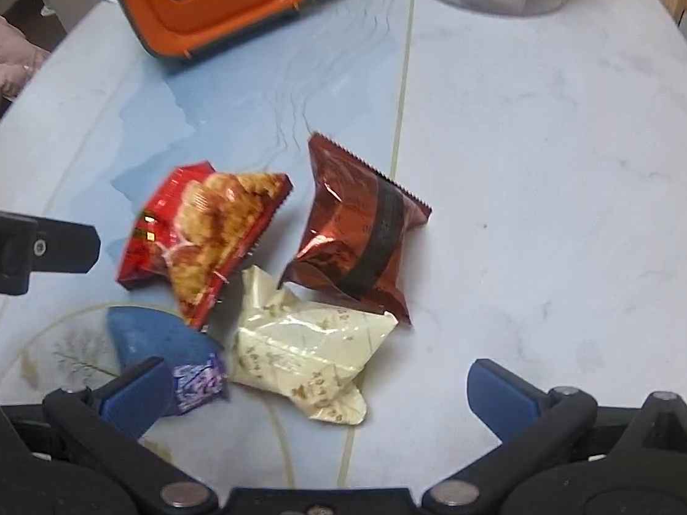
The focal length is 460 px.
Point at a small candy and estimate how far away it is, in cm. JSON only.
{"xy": [305, 351], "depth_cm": 21.4}
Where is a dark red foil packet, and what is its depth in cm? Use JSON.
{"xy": [360, 221], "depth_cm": 22.4}
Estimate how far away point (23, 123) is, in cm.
43.1
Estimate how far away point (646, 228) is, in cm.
25.6
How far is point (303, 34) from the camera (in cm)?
41.1
